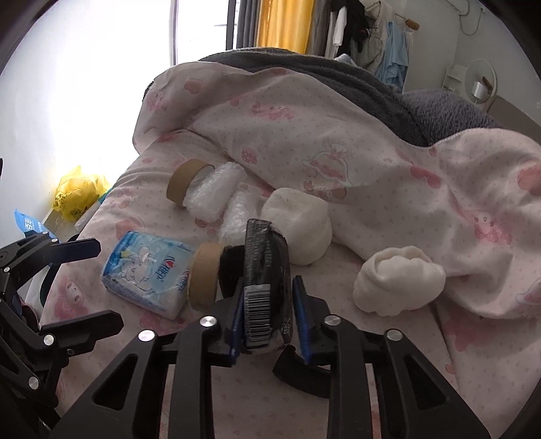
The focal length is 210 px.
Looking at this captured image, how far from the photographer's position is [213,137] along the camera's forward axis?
11.45 inches

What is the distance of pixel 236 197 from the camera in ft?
0.613

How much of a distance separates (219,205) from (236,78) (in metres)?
0.218

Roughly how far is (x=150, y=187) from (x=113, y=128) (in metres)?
1.412

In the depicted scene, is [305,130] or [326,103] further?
[326,103]

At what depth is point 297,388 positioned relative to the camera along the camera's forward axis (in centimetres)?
10.3

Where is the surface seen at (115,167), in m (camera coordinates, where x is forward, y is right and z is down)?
(1.024, -0.997, -0.388)

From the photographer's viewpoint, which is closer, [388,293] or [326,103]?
[388,293]

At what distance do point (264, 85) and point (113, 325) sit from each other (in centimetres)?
32.3

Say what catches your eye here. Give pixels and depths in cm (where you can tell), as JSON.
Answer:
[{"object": "rumpled duvet", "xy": [338, 141], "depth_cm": 18.8}, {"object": "yellow bag", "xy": [76, 196]}, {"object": "black snack wrapper", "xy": [267, 270], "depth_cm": 10.4}, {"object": "brown tape core", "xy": [203, 276], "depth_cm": 11.2}]

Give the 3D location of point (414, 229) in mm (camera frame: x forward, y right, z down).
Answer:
(152, 127, 2)

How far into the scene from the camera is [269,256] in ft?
0.354

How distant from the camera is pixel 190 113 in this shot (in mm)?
307

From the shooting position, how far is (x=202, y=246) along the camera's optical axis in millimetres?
130

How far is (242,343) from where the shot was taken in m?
0.088

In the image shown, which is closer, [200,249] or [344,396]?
[344,396]

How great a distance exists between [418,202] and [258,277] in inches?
6.02

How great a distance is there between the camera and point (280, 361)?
0.355 ft
